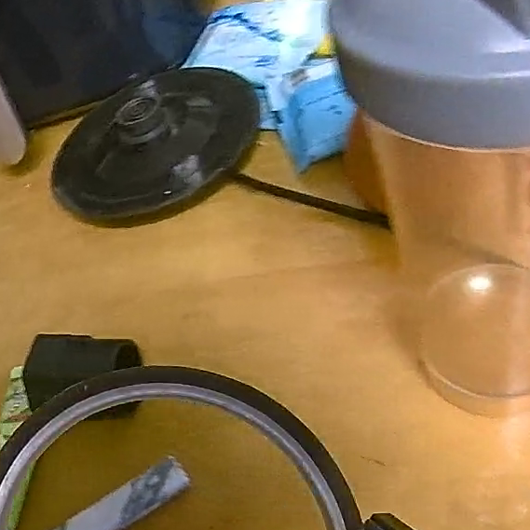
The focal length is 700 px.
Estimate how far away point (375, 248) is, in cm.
34.9
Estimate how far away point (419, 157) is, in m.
0.18
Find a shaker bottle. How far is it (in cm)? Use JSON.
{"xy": [491, 39], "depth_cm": 14.0}
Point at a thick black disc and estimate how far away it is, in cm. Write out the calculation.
Pixel: (159, 144)
Edge pixels: (60, 202), (254, 92)
Apparent size = √((254 − 60)² + (202 − 92)²) = 223 px
Actual size ≈ 14.6 cm
Depth = focal length × actual size ÷ apparent size = 700 × 14.6 ÷ 223 = 45.8 cm
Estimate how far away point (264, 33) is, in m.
0.45
